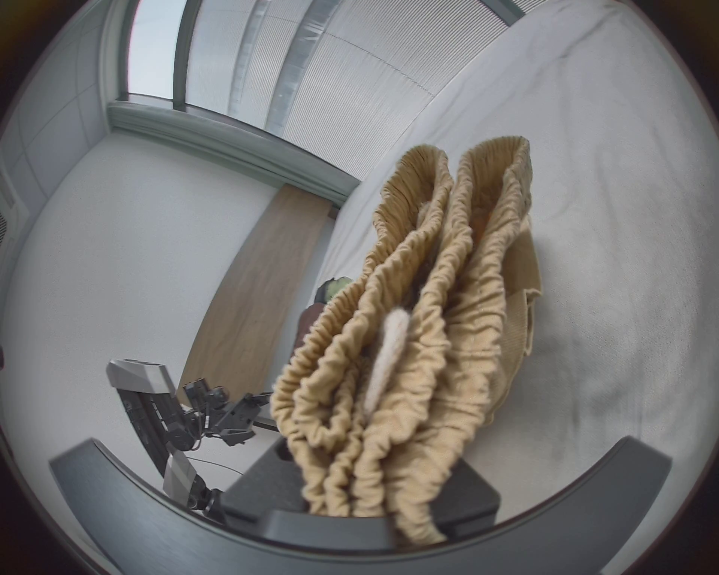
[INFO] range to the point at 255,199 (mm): 1206
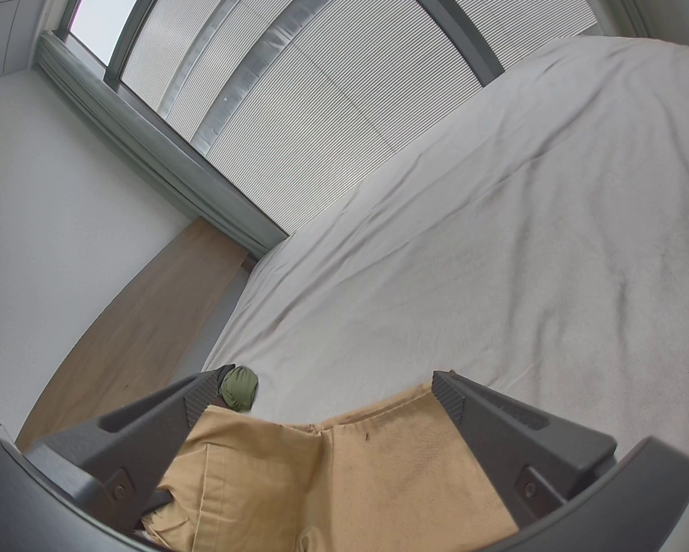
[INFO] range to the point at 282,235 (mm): 1360
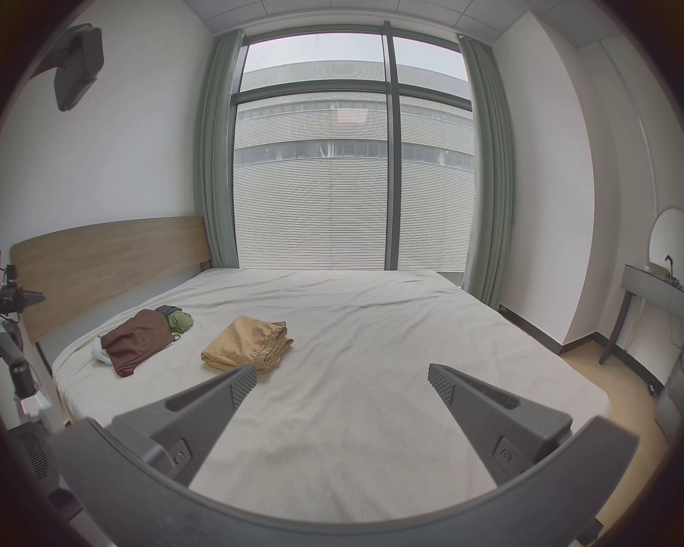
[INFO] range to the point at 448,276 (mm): 1529
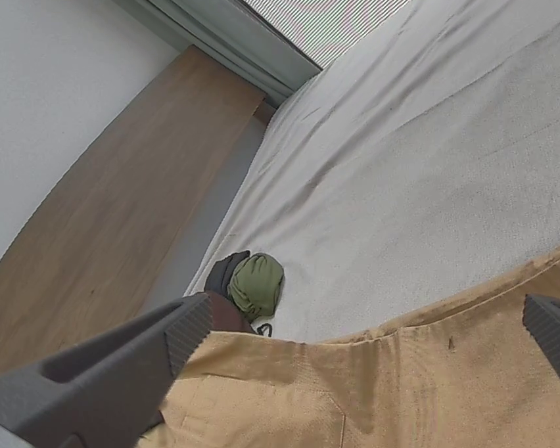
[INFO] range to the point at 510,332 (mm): 213
